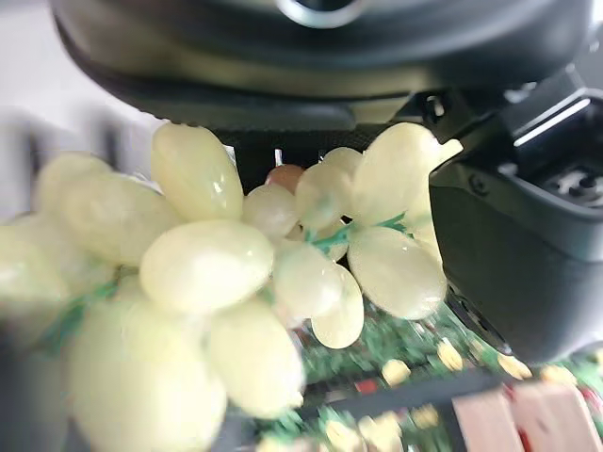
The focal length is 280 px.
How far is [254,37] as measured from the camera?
0.135ft

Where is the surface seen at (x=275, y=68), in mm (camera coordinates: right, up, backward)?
(-7, 27, -46)

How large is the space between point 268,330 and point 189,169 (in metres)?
0.045

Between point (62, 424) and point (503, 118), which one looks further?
point (62, 424)

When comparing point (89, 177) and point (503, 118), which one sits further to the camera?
point (89, 177)

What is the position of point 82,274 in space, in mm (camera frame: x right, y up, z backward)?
(-55, -9, -67)

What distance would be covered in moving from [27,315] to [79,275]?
1.2 cm

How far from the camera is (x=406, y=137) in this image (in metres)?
0.076

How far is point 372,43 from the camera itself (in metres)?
0.042

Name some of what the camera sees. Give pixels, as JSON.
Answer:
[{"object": "grapes", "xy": [236, 283]}]

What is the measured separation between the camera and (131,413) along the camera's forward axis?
6.7cm

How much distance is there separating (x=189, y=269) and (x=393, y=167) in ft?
0.190

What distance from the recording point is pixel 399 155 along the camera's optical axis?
0.253ft

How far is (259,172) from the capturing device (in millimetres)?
117

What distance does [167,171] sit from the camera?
0.068 meters

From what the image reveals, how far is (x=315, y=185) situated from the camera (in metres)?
0.088
